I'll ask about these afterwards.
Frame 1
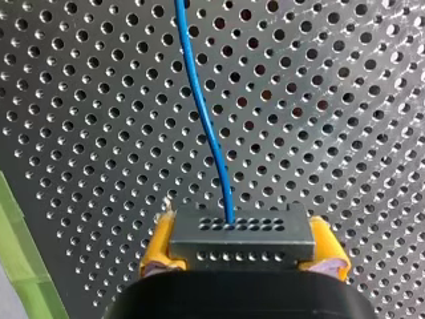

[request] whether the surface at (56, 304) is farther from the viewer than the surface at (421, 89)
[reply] yes
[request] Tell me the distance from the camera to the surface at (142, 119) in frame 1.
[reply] roughly 325 millimetres
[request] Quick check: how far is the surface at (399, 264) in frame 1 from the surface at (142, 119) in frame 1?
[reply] roughly 263 millimetres
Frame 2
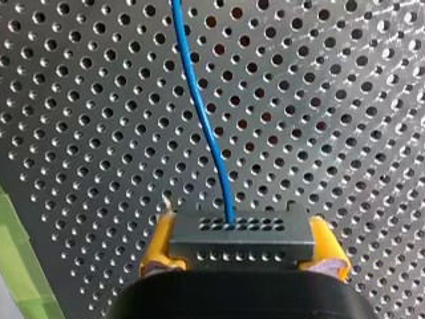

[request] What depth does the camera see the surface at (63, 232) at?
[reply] roughly 366 millimetres
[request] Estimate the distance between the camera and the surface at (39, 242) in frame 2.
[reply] roughly 371 millimetres
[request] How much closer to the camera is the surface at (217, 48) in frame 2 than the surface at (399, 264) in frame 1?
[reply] 50 millimetres
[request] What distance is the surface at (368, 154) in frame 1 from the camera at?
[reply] roughly 324 millimetres
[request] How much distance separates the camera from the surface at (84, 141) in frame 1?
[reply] roughly 336 millimetres
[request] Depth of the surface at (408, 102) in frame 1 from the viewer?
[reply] roughly 306 millimetres
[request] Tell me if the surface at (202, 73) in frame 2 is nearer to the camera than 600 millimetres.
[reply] yes
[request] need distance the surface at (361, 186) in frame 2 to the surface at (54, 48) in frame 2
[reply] roughly 271 millimetres
